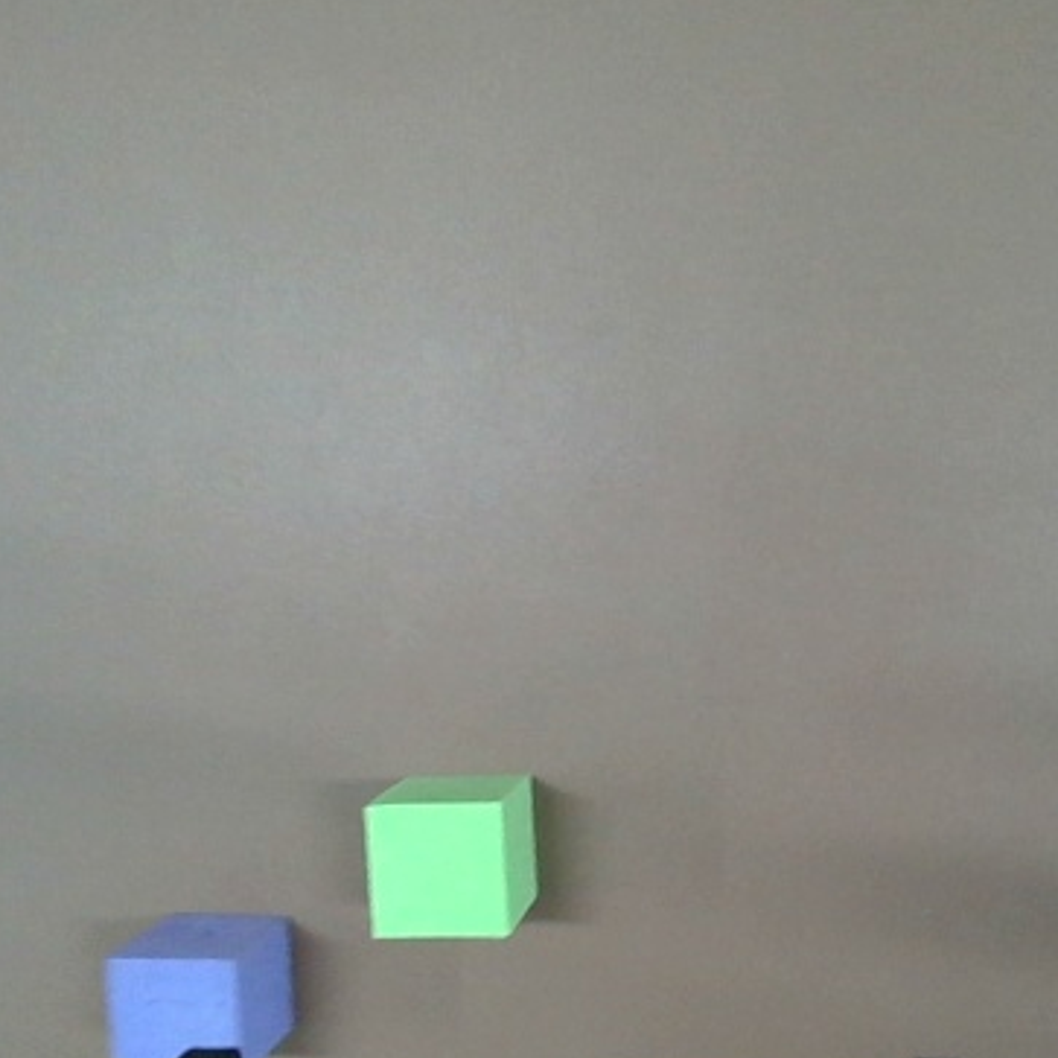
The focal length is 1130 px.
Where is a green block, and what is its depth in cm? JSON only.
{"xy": [450, 837], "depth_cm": 48.9}
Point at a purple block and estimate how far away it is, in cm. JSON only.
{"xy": [205, 980], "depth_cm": 51.2}
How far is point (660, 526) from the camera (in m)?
0.521
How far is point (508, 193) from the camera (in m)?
0.508
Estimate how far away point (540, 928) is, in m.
0.553
